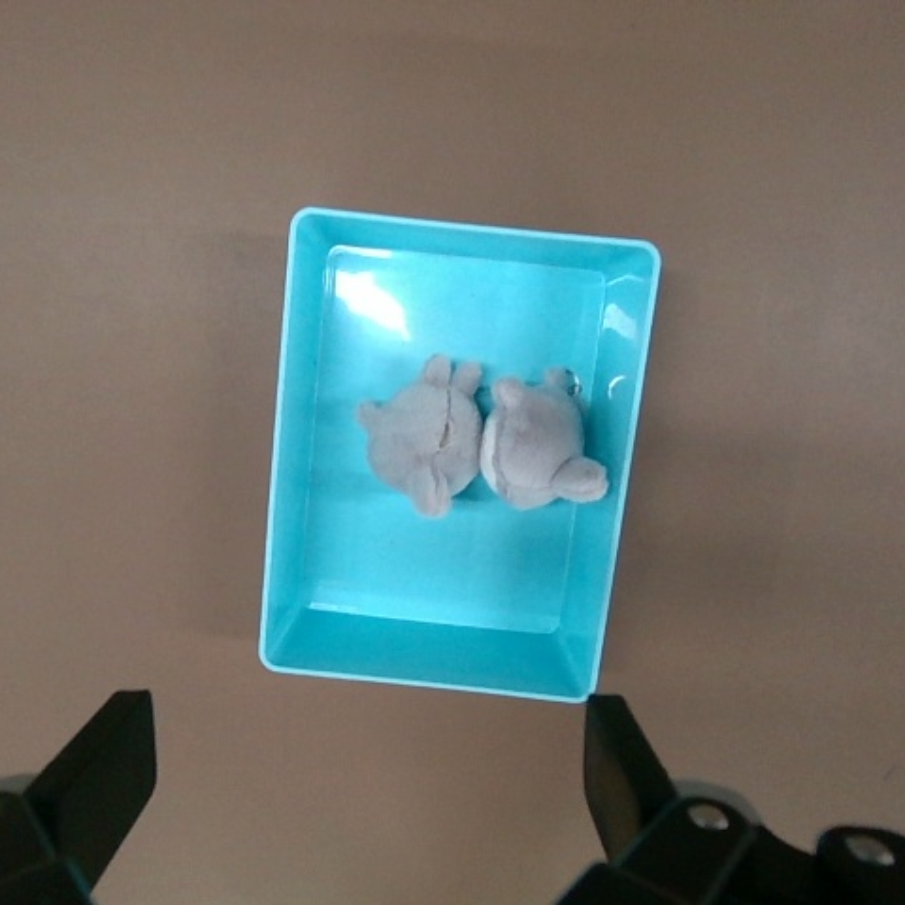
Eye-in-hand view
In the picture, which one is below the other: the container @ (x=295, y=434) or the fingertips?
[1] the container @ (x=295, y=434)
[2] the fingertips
[2]
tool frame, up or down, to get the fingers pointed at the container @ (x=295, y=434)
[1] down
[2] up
[2]
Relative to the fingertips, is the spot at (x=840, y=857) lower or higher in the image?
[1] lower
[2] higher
[1]
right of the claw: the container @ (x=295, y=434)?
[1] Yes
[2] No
[2]
